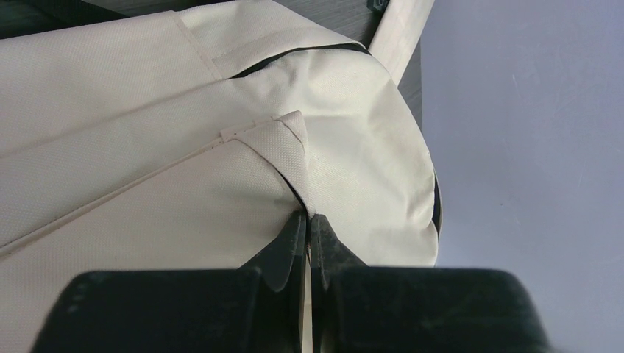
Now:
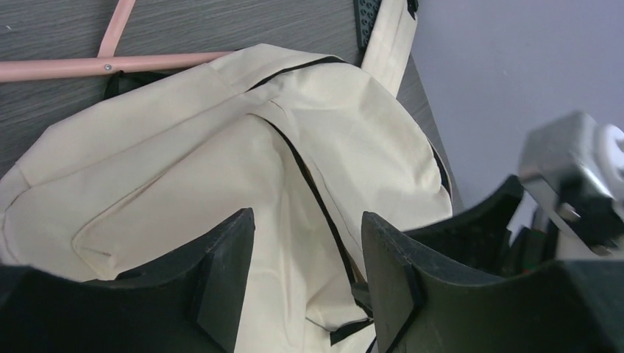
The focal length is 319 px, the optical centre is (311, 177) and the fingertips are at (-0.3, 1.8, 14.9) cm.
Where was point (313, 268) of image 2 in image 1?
out of view
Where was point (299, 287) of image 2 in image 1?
out of view
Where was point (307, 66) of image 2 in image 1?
[326, 49]
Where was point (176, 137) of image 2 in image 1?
[102, 146]
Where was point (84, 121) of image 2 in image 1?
out of view
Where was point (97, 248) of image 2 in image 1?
out of view
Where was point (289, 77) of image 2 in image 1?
[302, 60]
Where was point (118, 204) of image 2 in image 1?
out of view
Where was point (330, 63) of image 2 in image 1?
[352, 51]
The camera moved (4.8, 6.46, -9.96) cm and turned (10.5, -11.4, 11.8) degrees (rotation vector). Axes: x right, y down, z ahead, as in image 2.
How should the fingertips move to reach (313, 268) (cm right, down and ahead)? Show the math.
Match in image 1: out of view, so can't triangulate
Depth ~ 24.3 cm
Right of the camera = (x - centre x) * depth / focal length = (313 - 311) * 24.3 / 319 = 0.2 cm
Down from the camera = (y - centre y) * depth / focal length = (268 - 177) * 24.3 / 319 = 6.9 cm
Offset = (right, down, depth) - fingertips = (0.2, 6.9, 24.3) - (-0.3, 1.8, 14.9) = (0.5, 5.1, 9.4) cm
Would the fingertips close on that exact spot? no
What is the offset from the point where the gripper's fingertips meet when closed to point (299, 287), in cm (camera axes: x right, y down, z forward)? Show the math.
Match in image 1: out of view, so can't triangulate
Depth ~ 23.7 cm
Right of the camera = (x - centre x) * depth / focal length = (299 - 311) * 23.7 / 319 = -0.9 cm
Down from the camera = (y - centre y) * depth / focal length = (287 - 177) * 23.7 / 319 = 8.2 cm
Offset = (right, down, depth) - fingertips = (-0.9, 8.2, 23.7) - (-0.3, 1.8, 14.9) = (-0.6, 6.4, 8.8) cm
Would the fingertips close on that exact spot? no
